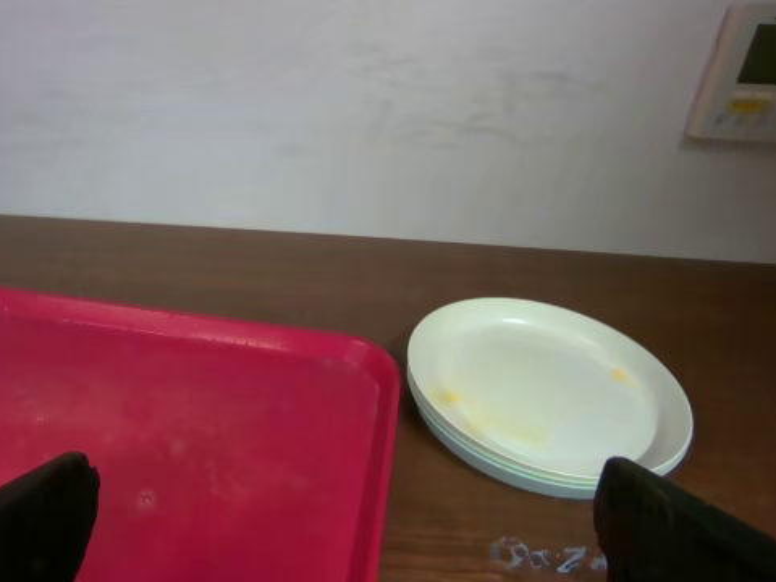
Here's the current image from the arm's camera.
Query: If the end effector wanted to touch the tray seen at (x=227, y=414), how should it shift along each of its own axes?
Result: 7.9 cm left, 15.0 cm down, 21.1 cm forward
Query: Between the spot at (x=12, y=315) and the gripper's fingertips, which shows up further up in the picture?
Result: the spot at (x=12, y=315)
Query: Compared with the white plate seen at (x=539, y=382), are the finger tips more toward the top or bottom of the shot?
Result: bottom
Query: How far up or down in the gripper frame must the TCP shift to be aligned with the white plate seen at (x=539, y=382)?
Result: 15.4 cm down
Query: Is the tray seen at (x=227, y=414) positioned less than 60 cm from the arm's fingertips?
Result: yes
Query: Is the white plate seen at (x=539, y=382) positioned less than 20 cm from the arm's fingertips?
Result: no
